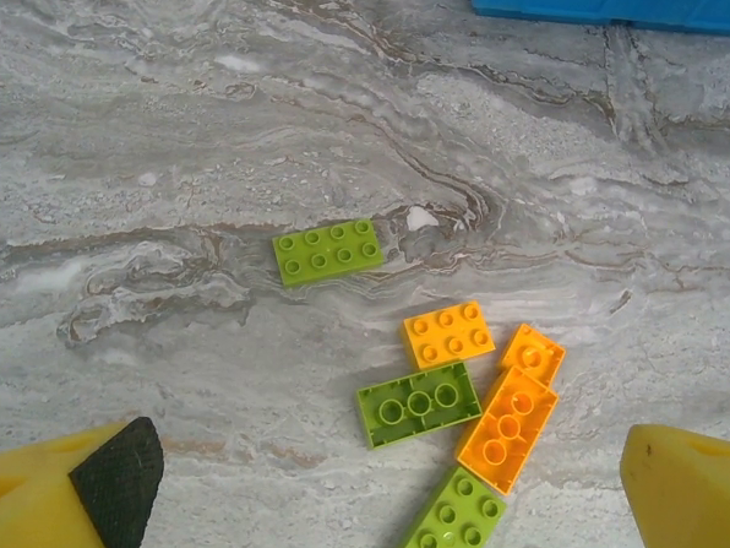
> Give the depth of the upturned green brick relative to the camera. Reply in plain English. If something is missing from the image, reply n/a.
It's 26.5 centimeters away.
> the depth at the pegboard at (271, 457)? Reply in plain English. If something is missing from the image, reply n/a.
n/a
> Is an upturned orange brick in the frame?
yes
